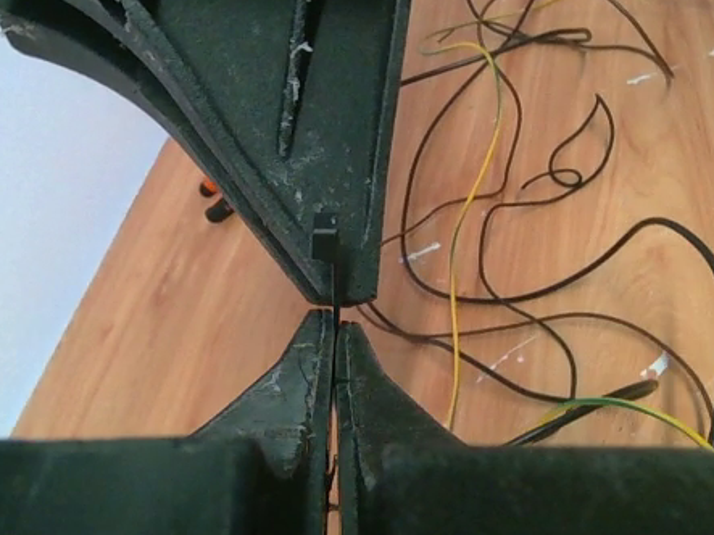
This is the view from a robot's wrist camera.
camera depth of the point at (x=469, y=387) = 28 cm
camera depth of the point at (x=216, y=279) = 47 cm
camera depth of the point at (x=170, y=276) = 52 cm
camera depth of the point at (x=584, y=281) = 27 cm
camera depth of the point at (x=411, y=192) = 38 cm
camera depth of the point at (x=514, y=403) = 26 cm
lens-to-point at (x=110, y=173) distance = 68 cm
